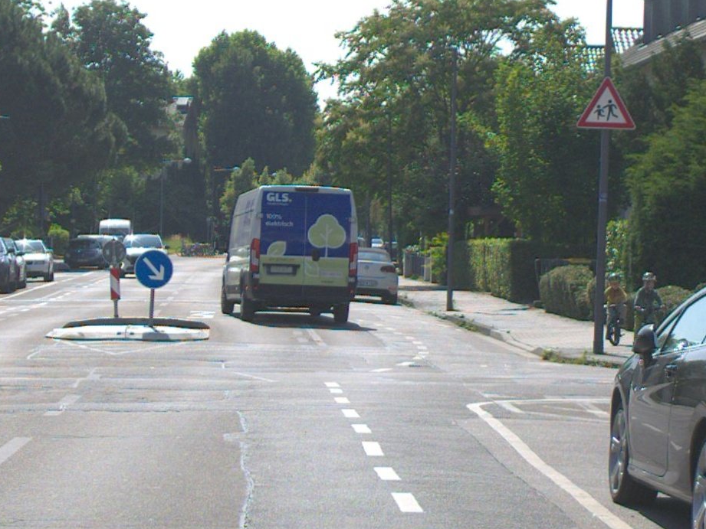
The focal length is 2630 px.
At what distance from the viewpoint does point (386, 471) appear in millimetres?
16941

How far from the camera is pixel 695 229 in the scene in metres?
45.0

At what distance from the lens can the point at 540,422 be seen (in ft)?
72.8

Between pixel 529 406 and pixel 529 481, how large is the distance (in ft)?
25.7

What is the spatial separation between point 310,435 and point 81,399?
4.81m

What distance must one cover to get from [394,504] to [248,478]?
1.68m

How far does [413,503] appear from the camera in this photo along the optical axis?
1471 centimetres

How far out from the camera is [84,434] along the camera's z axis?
19.4 meters

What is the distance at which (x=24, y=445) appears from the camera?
60.1 feet

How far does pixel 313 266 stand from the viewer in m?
48.1

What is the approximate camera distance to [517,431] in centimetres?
2098

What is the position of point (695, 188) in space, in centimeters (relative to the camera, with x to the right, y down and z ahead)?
(582, -129, 4505)

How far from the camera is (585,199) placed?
2616 inches

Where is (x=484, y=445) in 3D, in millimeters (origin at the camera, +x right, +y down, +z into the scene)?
(960, 1318, 19206)

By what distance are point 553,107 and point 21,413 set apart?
4385 cm

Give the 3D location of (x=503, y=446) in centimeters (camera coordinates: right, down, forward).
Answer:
(111, 134, 1951)
